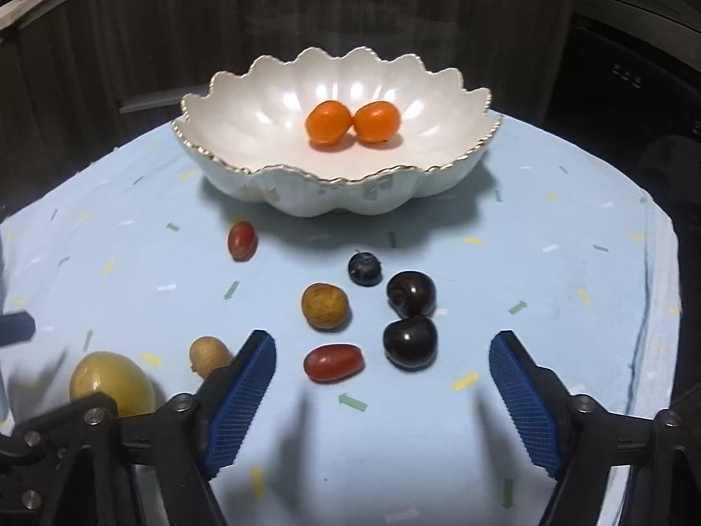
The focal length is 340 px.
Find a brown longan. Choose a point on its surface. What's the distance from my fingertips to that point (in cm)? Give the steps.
Where the fingertips would meet: pixel (385, 334), depth ≈ 12.9 cm
Brown longan: pixel (324, 305), depth ≈ 17.3 cm
Forward = object depth - fingertip depth = 17.3 - 12.9 = 4.4 cm
Right of the fingertips ≈ -3.1 cm
Down from the fingertips ≈ -0.3 cm
Total distance = √(forward² + right² + down²) = √(4.4² + (-3.1)² + (-0.3)²) = 5.4 cm
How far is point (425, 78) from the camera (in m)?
0.35
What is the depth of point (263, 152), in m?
0.30
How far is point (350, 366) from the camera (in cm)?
15.8
